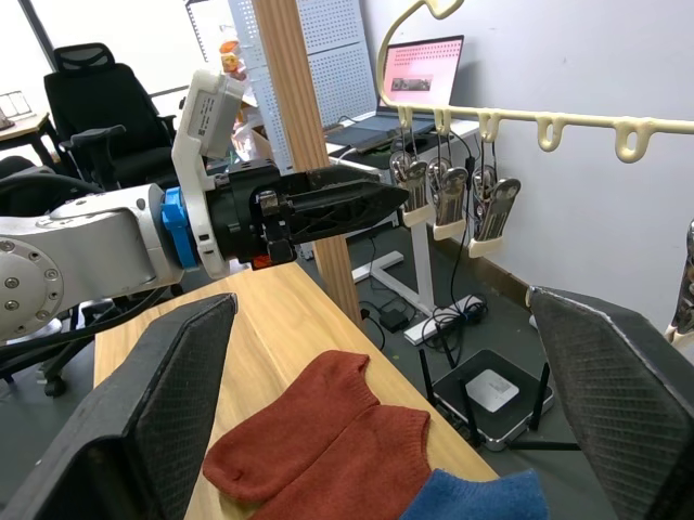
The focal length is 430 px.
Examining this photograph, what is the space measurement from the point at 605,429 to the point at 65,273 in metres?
0.244

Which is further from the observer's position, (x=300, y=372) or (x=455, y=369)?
(x=455, y=369)

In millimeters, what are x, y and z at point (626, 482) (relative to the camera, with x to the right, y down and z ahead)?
(47, 38, 71)

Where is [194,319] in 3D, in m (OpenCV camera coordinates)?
(-0.030, 0.012, 0.084)

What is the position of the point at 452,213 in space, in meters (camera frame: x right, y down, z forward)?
(0.063, -0.026, 0.253)

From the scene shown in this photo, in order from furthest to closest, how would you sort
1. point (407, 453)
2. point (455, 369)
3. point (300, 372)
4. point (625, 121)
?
point (455, 369), point (300, 372), point (407, 453), point (625, 121)

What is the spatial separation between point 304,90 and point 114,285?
30.4cm

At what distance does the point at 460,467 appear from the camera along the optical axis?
0.307 metres

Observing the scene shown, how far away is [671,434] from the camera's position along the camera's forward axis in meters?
0.062

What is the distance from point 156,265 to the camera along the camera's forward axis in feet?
0.782

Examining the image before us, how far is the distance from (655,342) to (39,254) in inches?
9.84

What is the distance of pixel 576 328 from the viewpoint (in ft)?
0.280

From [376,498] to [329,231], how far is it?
19.1cm

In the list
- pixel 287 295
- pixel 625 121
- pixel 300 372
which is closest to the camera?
pixel 625 121

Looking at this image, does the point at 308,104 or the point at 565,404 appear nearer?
the point at 565,404

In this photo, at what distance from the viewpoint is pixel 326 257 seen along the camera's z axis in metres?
0.558

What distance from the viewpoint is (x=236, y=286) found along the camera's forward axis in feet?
1.913

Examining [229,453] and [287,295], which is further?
[287,295]

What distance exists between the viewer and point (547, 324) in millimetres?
98

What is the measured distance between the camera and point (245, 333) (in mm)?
490

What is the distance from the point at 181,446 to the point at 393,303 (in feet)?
4.654

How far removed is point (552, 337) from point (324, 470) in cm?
27.3

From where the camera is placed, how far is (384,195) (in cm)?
24.9
